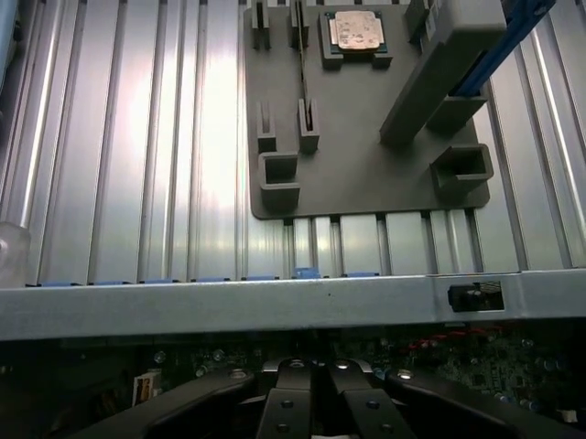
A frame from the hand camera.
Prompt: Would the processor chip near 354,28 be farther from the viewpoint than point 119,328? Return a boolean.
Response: true

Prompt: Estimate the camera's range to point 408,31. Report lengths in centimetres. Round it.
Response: approx. 35 cm

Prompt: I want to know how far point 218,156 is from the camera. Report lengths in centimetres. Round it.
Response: approx. 32 cm

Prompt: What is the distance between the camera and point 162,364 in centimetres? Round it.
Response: approx. 25 cm

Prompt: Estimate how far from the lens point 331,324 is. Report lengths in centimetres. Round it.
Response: approx. 12 cm

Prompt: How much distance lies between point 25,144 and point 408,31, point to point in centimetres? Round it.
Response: approx. 37 cm

